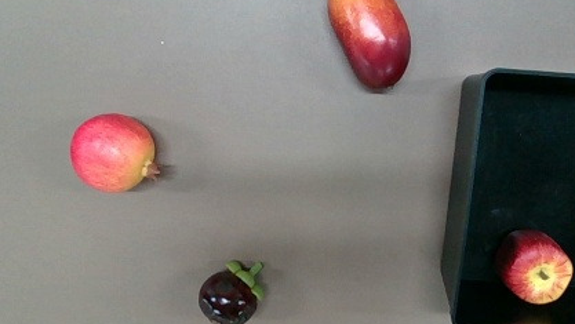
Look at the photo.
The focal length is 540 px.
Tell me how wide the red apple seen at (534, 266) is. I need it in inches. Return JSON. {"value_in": 2.9}
